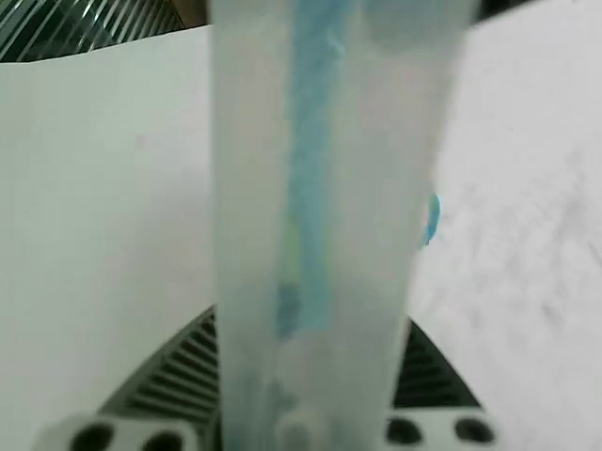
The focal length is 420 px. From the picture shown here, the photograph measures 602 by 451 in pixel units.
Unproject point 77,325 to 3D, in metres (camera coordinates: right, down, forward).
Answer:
(-0.155, 0.069, 0.294)

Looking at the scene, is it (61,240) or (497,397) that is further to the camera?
(61,240)

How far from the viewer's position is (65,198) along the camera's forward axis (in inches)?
15.36

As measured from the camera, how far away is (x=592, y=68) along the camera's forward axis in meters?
0.346

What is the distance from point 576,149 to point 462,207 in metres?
0.093

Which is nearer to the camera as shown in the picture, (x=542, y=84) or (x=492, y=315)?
(x=492, y=315)

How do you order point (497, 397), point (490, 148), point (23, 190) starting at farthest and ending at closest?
point (23, 190)
point (490, 148)
point (497, 397)

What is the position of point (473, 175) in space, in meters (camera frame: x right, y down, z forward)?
(0.121, -0.036, 0.301)

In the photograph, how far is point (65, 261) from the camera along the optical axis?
1.107ft

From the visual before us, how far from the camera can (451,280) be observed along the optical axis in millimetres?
253

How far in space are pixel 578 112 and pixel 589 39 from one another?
0.104m

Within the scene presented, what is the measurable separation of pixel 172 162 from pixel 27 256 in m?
0.142

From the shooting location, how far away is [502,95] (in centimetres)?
34.8

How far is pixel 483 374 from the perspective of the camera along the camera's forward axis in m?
0.217

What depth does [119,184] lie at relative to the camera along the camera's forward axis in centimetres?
38.6

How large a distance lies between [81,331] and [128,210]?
0.109m

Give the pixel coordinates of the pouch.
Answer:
(310,188)

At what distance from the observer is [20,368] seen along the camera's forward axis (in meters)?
0.282
